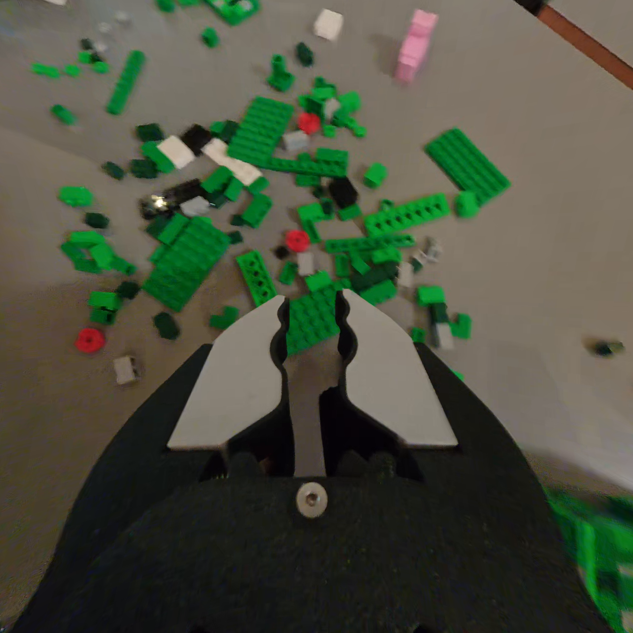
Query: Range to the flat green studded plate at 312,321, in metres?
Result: Roughly 0.177 m.
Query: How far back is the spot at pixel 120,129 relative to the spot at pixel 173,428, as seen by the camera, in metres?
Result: It's 0.149 m farther away.
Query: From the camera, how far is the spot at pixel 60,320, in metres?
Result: It's roughly 0.183 m from the lens.
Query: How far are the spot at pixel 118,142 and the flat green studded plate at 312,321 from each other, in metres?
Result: The distance is about 0.214 m.
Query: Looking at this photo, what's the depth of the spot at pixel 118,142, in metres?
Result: The spot at pixel 118,142 sits about 0.213 m away.
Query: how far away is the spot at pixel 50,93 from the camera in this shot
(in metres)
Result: It's 0.222 m away.
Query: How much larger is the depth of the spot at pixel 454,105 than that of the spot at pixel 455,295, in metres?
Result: The spot at pixel 454,105 is farther by 0.033 m.
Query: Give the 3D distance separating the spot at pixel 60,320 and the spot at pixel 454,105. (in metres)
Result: 0.346 m
